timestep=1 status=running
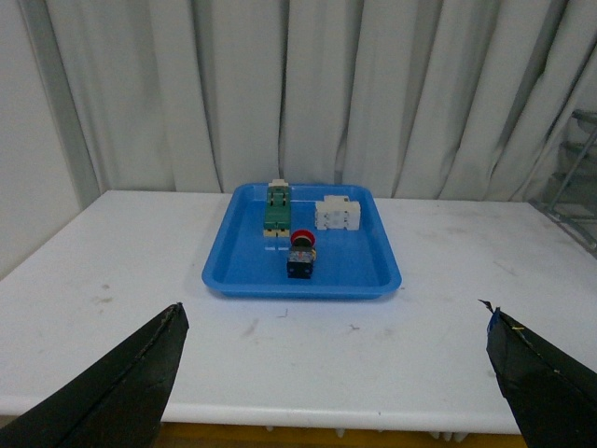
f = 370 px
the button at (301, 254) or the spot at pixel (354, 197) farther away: The spot at pixel (354, 197).
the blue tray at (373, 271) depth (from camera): 545 millimetres.
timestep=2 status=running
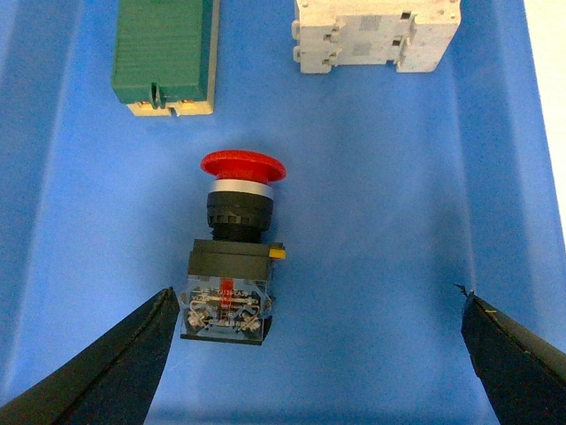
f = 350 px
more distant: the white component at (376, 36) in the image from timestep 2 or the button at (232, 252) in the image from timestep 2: The white component.
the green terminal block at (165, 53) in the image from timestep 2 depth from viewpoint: 166 millimetres.
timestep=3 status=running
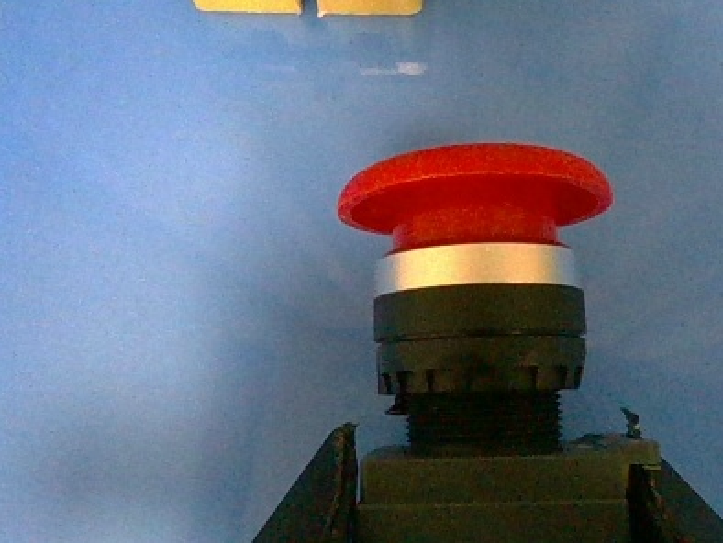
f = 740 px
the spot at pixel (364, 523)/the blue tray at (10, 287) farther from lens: The blue tray at (10, 287).
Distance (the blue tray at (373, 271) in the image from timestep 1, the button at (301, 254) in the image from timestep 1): 110 millimetres.
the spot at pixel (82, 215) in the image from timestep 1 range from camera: 677 millimetres.
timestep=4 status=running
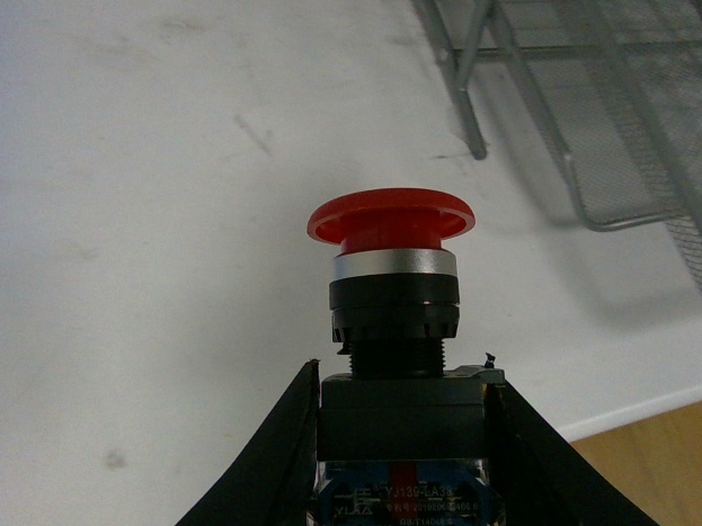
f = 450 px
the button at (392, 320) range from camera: 85 millimetres.
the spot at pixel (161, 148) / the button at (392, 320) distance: 257 millimetres.
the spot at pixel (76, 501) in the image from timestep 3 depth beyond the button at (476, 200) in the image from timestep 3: 33 millimetres.
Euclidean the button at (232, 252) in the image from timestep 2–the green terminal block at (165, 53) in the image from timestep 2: 101 millimetres.
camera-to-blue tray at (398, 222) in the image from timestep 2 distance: 174 millimetres.
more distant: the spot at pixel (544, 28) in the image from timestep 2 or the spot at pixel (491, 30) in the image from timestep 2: The spot at pixel (544, 28) in the image from timestep 2.
